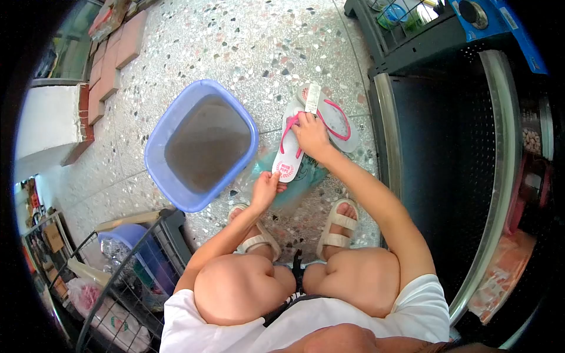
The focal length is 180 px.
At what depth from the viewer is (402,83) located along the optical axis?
1.266ft

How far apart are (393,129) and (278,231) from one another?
49.2cm

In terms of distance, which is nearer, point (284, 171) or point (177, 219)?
point (284, 171)

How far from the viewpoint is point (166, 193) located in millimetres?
473

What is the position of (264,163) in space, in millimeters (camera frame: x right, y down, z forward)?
(-76, -45, 524)

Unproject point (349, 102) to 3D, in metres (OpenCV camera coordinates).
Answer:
(0.190, -0.247, 0.525)

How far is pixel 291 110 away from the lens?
510 mm

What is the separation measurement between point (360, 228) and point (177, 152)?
2.416 feet

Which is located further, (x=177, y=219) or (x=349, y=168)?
(x=177, y=219)

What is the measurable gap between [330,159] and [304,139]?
87 millimetres

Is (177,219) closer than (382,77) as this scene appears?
No

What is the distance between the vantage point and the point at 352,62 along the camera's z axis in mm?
492

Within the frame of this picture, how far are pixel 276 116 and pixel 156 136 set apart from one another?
0.393 metres

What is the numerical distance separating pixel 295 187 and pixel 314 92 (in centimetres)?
29.0

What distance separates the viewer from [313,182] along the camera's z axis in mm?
543

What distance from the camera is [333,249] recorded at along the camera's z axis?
532mm

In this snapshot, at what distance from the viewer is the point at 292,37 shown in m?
0.470

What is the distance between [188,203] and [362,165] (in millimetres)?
583

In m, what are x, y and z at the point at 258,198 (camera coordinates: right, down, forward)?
(-0.076, 0.047, 0.426)

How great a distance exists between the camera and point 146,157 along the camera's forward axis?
1.406 ft

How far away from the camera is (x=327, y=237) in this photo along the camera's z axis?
573 millimetres
